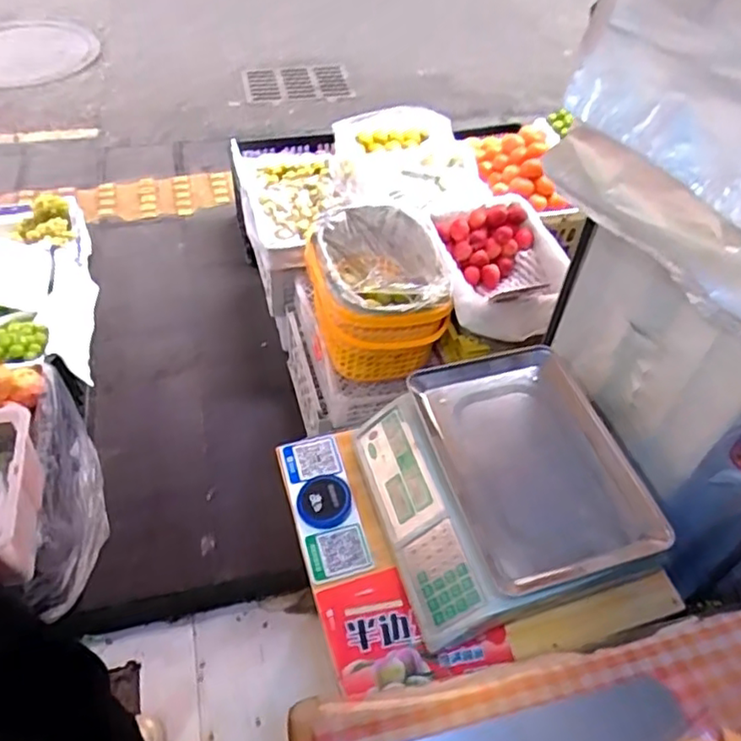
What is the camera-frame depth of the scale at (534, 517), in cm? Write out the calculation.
Edges: (400, 580), (646, 486)
Actual size across the line of sight ≈ 35.4 cm
Size in the image = sqrt((646 - 400)^2 + (580 - 486)^2) = 263 px
Focal length ≈ 630 px
Depth = focal length * actual size / size in the image = 630 * 35.4 / 263 = 84.8 cm
